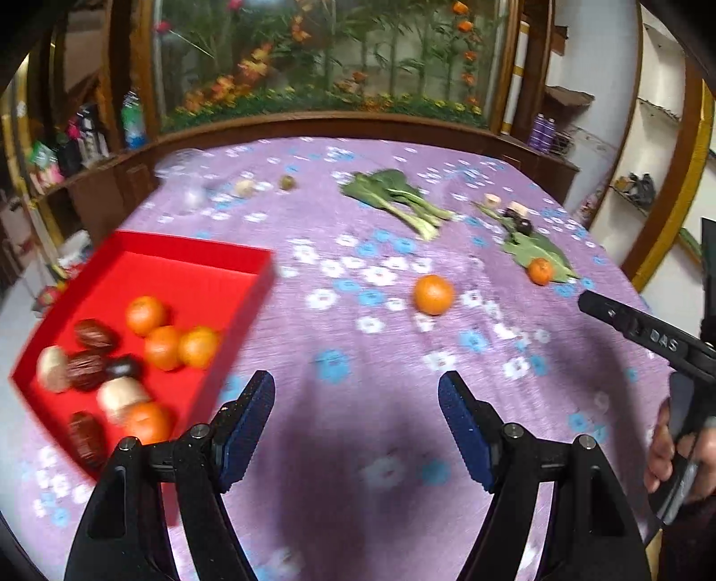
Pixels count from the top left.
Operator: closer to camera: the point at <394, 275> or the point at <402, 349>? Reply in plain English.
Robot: The point at <402, 349> is closer to the camera.
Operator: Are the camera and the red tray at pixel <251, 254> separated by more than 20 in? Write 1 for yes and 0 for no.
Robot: 0
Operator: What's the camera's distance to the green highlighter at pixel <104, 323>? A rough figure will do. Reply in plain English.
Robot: This image doesn't seem to have a green highlighter in it.
